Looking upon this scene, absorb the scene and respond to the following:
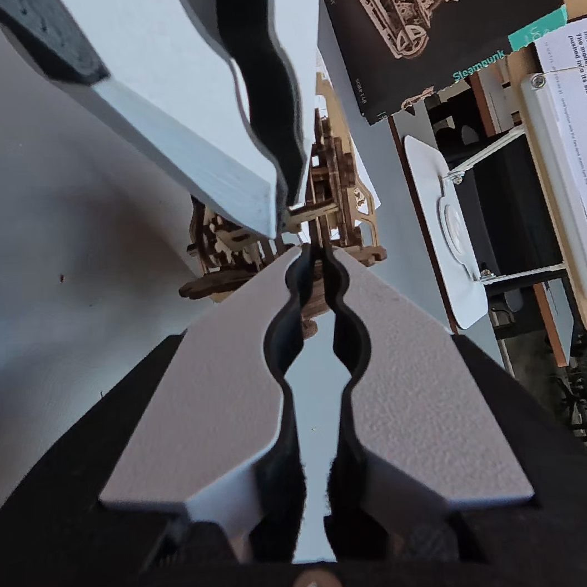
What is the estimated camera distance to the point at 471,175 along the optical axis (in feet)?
4.389

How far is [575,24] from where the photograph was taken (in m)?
0.383

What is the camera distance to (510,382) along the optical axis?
0.265ft

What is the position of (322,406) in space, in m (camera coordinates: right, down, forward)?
(0.018, 0.062, 0.247)

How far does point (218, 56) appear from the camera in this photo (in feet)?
0.276

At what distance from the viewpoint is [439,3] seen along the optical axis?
0.346m

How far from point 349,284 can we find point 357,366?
24 millimetres

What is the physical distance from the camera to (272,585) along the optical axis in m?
0.052

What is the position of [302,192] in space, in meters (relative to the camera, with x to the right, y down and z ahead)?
(0.004, -0.029, 0.128)

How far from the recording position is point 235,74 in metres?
0.089

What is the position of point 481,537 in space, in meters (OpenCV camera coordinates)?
(0.025, 0.033, 0.058)

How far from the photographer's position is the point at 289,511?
0.206 metres

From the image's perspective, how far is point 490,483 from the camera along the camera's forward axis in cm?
6.5
